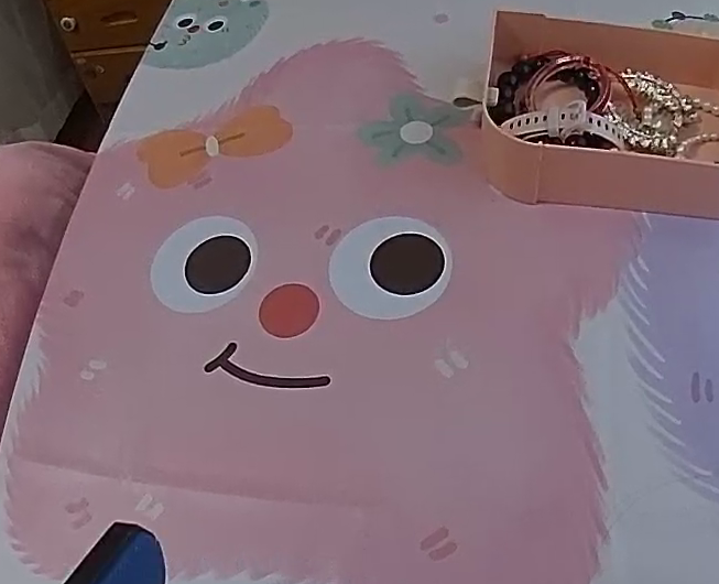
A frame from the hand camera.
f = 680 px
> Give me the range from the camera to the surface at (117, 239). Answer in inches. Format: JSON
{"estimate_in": 16.8}
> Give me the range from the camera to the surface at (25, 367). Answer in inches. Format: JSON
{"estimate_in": 15.1}
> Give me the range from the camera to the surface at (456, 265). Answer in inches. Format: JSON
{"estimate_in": 14.9}
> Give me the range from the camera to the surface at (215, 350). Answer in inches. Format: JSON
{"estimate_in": 14.6}
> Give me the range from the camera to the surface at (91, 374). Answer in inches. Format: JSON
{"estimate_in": 14.7}
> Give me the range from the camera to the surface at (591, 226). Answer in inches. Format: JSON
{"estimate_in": 15.0}
